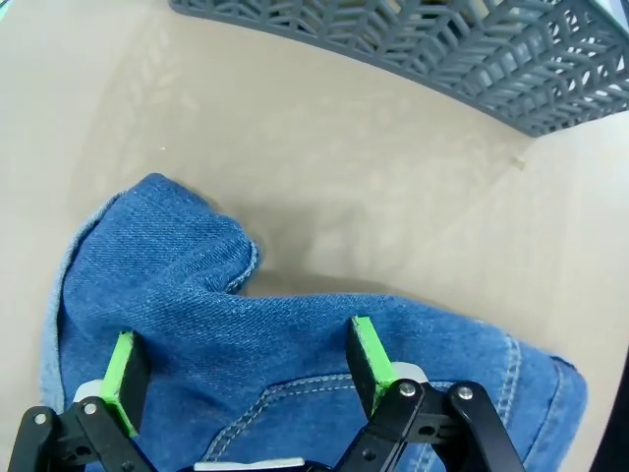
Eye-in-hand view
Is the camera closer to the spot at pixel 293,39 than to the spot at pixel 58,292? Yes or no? no
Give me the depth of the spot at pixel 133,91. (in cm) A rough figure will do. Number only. 18
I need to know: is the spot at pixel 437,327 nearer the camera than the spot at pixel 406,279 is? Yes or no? yes
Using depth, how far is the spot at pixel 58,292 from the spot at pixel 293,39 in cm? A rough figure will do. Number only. 19
